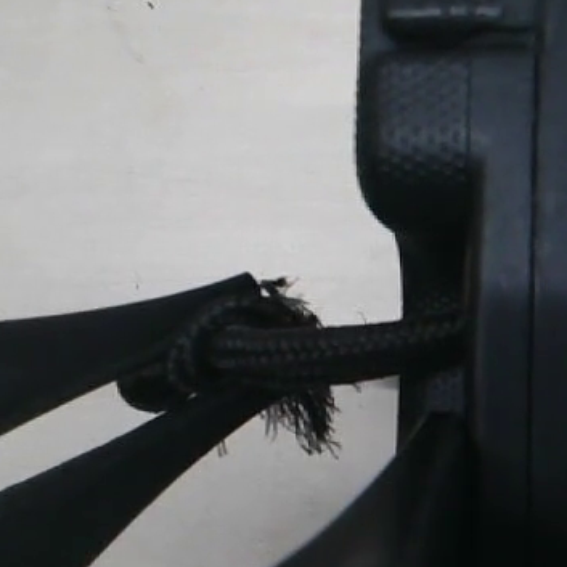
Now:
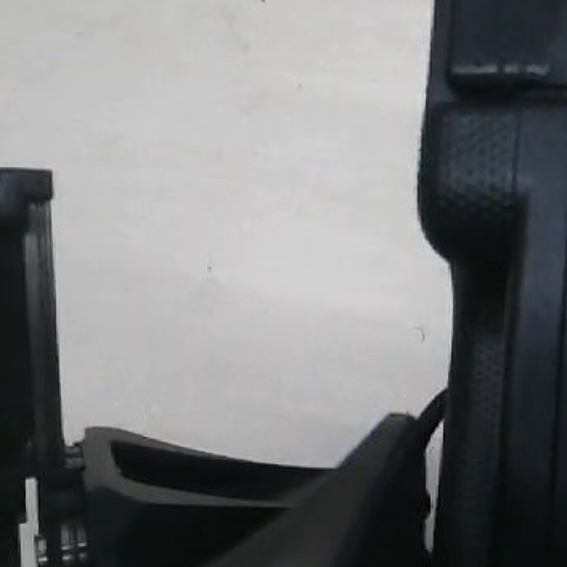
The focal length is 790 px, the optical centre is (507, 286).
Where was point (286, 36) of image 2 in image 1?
[181, 40]
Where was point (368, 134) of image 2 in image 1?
[279, 128]
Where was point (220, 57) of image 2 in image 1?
[117, 71]
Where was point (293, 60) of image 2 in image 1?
[191, 63]
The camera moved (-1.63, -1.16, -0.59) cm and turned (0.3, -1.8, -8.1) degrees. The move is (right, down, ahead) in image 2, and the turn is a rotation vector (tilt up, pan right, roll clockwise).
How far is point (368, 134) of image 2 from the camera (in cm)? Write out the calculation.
In image 1: (279, 128)
Lens distortion: small
With the camera's turn undone = (279, 128) rotated by (-0.3, 1.8, 8.1) degrees = (330, 105)
Parallax in x = 330 - 368 = -38 px
Pixels from centre = 330 - 507 = -177 px
Depth = (focal length * move right - pixels from centre * move ahead) / parallax = (790 * (-1.63) - (-177) * (-0.59)) / (-38) = (-1287.7 - 104.43) / (-38) = -1392.13 / (-38) = 36.6 cm
